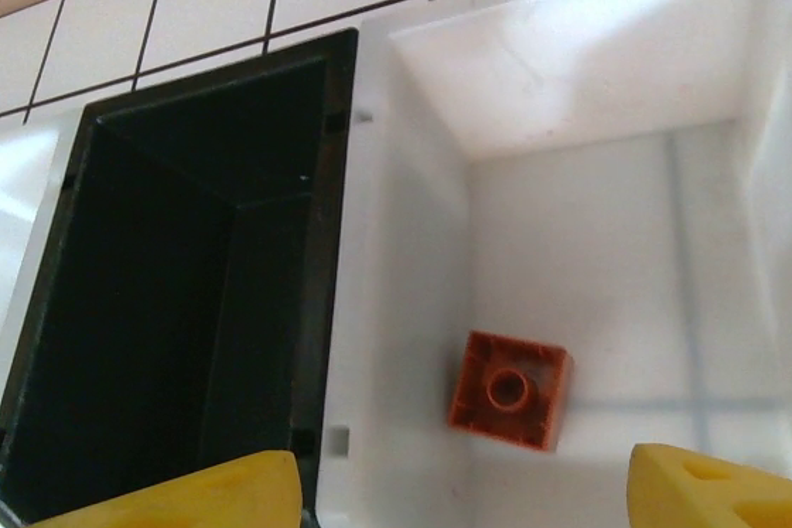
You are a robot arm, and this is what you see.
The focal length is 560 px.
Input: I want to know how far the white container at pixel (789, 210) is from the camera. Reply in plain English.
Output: The distance from the camera to the white container at pixel (789, 210) is 13.9 cm.
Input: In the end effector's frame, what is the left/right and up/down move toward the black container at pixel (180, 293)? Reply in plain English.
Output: In the gripper's own frame, pointing the fingers straight at the black container at pixel (180, 293) calls for a shift of 11.5 cm to the left and 4.0 cm down.
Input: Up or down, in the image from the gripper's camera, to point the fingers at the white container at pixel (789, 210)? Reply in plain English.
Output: Judging by the wrist camera, the tool tip reaches alignment with the white container at pixel (789, 210) by moving up.
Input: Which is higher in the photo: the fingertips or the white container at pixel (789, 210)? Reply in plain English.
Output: The white container at pixel (789, 210) is higher in the photo.
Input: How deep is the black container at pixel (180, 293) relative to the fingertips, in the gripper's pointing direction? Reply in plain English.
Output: The along-axis distance from the fingertips to the black container at pixel (180, 293) works out to 13.6 cm.
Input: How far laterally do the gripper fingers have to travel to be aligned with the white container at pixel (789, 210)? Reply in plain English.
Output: To be in line with the white container at pixel (789, 210), the fingertips should slide 8.3 cm to the right.
